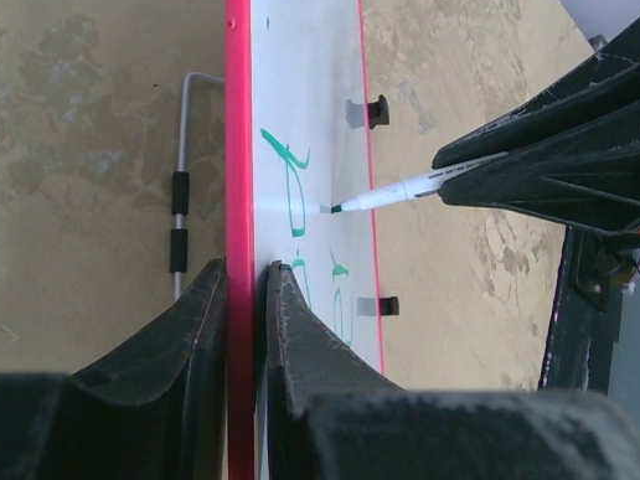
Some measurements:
the board near <298, 94> side relative to gripper (left/right) - right
jaw tip to the marker near <422, 185> distance - 108 mm
the board near <298, 94> forward separation from the jaw tips along the tool axis - 78 mm
